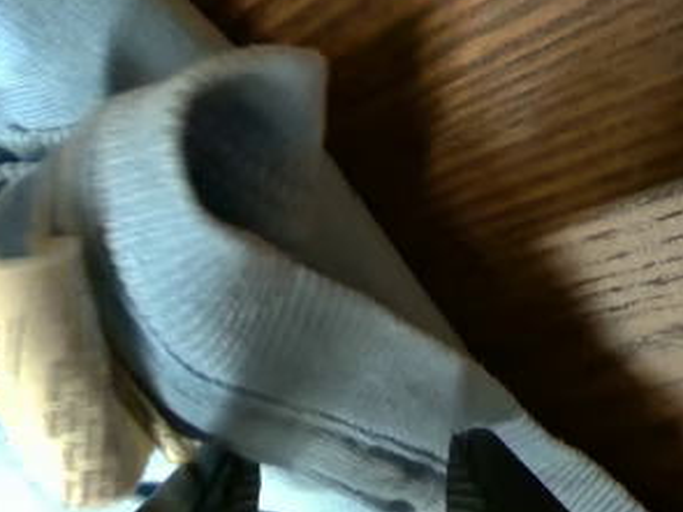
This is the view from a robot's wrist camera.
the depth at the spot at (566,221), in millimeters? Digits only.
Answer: 105
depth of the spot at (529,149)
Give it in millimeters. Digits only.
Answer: 100
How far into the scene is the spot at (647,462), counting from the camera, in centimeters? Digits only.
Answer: 13
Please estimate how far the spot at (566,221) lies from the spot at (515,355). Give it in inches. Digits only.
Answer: 1
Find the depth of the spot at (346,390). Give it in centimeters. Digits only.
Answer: 10
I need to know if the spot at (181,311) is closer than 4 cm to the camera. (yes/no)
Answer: No.
